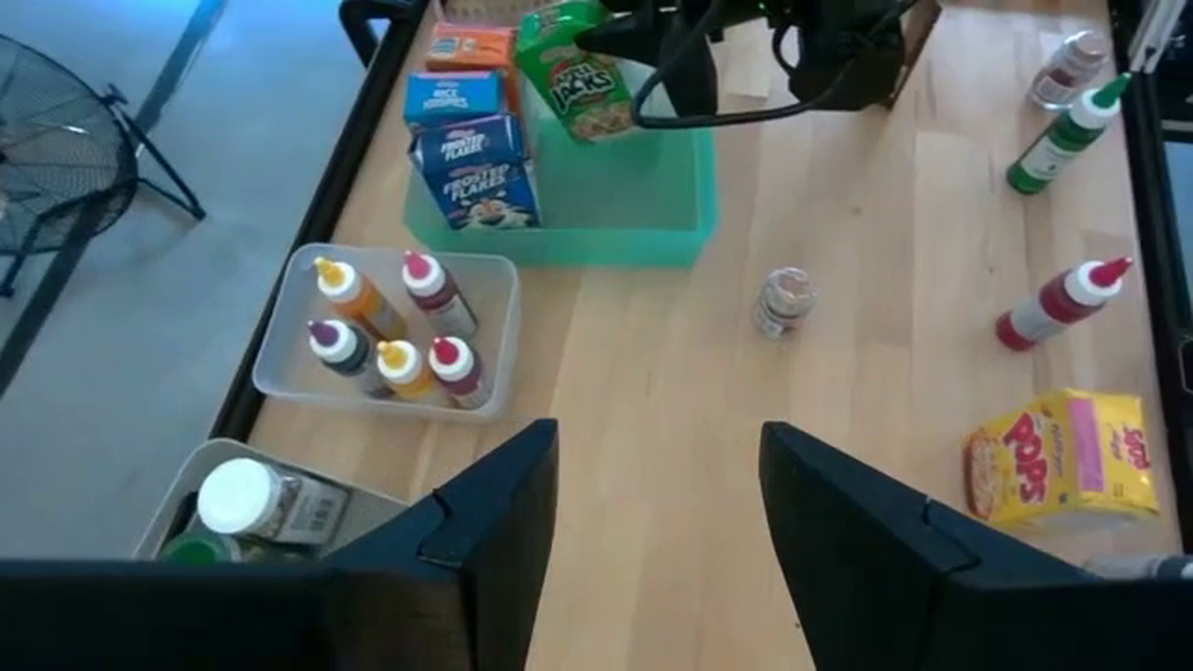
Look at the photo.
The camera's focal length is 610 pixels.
Were the wrist camera rolled upside down about its lens axis, would the white cap @ (243, 485) show up to the right or left of the green bottle @ (1078, 127)? Answer: right
In a photo editor, should I drag the white cap @ (243, 485) right or left to bring it horizontally closer to the green bottle @ (1078, 127)? Answer: right
